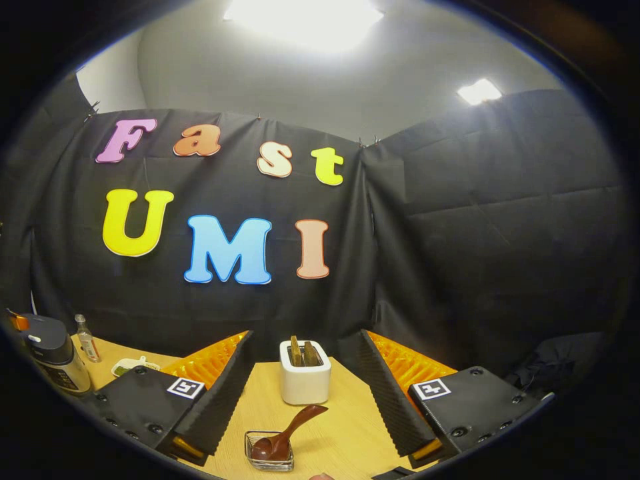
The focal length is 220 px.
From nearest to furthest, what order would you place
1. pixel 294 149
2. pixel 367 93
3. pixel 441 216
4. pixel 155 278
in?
pixel 155 278 < pixel 441 216 < pixel 294 149 < pixel 367 93

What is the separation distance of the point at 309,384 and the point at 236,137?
4.173 feet

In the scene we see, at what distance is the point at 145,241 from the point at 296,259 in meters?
0.70

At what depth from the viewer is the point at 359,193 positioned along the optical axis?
1251mm

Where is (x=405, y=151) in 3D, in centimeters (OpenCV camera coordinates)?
(49.5, -57.2, 106.4)

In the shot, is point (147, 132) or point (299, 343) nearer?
point (299, 343)

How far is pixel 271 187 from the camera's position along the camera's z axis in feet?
3.38

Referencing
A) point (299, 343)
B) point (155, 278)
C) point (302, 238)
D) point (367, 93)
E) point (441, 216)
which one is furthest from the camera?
point (367, 93)

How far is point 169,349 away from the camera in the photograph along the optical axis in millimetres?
632

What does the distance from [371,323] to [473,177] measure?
0.94 metres

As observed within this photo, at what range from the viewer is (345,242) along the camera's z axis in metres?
1.14

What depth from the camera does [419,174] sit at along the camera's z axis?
3.173 feet

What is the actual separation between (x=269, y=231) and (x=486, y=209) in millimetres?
958

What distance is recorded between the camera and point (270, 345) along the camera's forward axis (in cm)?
86.0

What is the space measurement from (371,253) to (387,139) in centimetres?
84.8

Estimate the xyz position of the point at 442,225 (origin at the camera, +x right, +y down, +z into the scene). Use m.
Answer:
(0.530, -0.072, 0.820)

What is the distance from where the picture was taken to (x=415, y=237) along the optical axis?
928mm

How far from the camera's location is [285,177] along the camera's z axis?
1081 millimetres

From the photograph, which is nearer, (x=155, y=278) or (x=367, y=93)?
(x=155, y=278)

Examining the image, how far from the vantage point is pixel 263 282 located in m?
0.91

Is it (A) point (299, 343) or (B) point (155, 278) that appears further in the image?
(B) point (155, 278)

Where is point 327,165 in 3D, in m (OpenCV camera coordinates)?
(0.051, -0.514, 1.239)

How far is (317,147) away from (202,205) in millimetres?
814
